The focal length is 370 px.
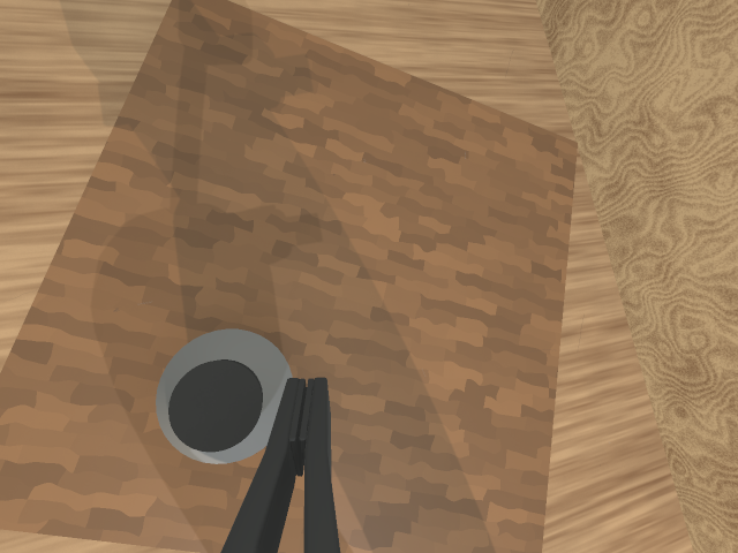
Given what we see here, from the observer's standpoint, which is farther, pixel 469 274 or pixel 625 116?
pixel 625 116

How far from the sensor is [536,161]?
338 mm

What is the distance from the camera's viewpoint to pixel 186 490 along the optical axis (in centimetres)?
22.1

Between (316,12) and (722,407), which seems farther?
(722,407)

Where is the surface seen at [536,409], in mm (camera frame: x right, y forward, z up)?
(130, 290, -103)

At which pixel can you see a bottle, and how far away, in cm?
[221, 395], 12.9 cm

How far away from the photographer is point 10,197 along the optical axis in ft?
0.75

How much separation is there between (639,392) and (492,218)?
19.5 centimetres

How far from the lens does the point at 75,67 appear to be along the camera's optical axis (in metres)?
0.25

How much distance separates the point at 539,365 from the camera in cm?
29.8

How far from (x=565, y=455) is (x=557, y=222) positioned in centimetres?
19.2

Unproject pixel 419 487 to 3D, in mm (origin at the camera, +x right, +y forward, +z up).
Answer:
(34, 256, -145)

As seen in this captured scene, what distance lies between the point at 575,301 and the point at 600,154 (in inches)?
13.04

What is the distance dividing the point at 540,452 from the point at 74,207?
366 millimetres

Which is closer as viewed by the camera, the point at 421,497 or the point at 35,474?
the point at 35,474

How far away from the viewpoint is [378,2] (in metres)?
0.33

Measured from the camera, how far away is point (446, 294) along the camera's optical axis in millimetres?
290

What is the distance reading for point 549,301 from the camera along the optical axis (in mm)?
313
